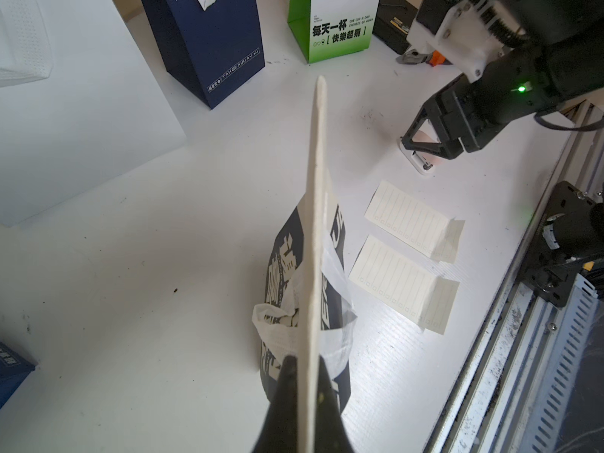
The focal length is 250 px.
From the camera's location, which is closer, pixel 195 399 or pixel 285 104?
pixel 195 399

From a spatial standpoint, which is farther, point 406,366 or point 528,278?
point 528,278

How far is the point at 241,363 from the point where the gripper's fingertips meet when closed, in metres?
0.231

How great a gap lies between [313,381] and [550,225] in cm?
48.1

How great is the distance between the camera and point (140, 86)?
28.7 centimetres

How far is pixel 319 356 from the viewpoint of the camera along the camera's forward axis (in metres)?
0.081

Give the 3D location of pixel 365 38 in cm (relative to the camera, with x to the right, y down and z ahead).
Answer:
(11.1, -30.3, 43.3)

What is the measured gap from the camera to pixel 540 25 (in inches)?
7.60

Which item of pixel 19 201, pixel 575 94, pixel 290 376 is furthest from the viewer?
pixel 19 201

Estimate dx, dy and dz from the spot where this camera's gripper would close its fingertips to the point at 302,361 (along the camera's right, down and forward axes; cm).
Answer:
(-0.1, -1.3, -2.1)

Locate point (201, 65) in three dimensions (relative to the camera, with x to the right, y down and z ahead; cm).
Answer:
(-13.0, -19.6, 32.9)

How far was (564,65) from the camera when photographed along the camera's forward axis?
0.204 m

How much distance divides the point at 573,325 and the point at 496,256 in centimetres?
12.9

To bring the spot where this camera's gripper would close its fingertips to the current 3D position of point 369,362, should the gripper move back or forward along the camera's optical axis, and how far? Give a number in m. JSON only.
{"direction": "forward", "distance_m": 0.213}

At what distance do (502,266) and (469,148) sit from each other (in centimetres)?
19.1

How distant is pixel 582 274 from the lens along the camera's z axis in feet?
1.244

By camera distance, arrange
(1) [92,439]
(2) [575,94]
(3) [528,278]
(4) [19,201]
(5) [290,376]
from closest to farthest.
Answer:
(5) [290,376] → (2) [575,94] → (1) [92,439] → (4) [19,201] → (3) [528,278]

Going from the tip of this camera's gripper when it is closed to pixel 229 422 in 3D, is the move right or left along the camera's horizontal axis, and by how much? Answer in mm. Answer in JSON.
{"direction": "left", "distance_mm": 79}

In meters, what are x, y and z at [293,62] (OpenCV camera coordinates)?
(-0.014, -0.263, 0.432)

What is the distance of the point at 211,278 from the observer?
1.036 ft

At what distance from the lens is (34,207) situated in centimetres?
30.8

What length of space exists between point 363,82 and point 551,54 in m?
0.270

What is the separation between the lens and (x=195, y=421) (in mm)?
272

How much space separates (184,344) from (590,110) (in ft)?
2.642

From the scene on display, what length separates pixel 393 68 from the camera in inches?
17.91

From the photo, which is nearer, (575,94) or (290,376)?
(290,376)

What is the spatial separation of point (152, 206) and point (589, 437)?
2.011ft
